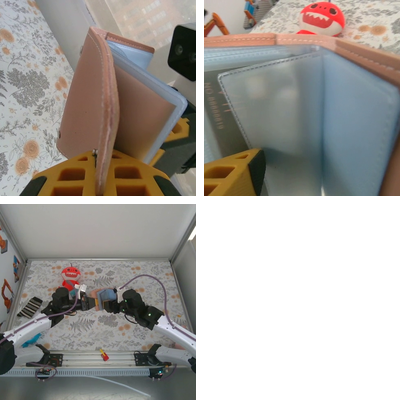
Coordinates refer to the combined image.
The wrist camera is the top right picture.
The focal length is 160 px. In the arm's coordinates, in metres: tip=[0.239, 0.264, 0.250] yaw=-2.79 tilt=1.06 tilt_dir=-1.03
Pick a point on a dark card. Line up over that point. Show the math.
Dark card: pixel (215, 118)
Spot straight below the gripper: (318, 161)
Error right in the image ≈ -0.035 m
Error up in the image ≈ 0.012 m
Image right, in the arm's axes = (cos(yaw), sin(yaw)) = (cos(-2.79), sin(-2.79)) = (-0.939, -0.344)
Image up, in the arm's axes = (-sin(yaw), cos(yaw)) = (0.344, -0.939)
Move = error right × image right + error up × image up = -0.035 × (-0.939, -0.344) + 0.012 × (0.344, -0.939) = (0.037, 0.001) m
New position = tip + move = (0.239, 0.264) + (0.037, 0.001) = (0.276, 0.265) m
Distance to move = √(0.037² + 0.001²) = 0.037 m
Lined up before the move (within 0.02 m)? 0.037 ≥ 0.02, so no
